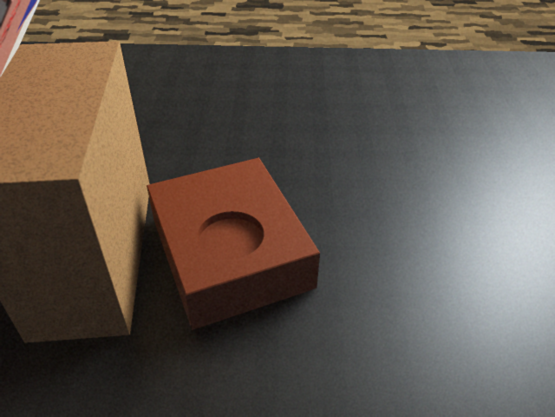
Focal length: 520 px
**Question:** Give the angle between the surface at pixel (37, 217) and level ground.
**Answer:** 90°

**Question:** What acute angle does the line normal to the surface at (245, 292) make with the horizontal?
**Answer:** 0°

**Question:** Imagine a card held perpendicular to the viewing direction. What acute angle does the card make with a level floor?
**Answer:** 47°

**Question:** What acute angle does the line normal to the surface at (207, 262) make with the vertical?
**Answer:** 0°

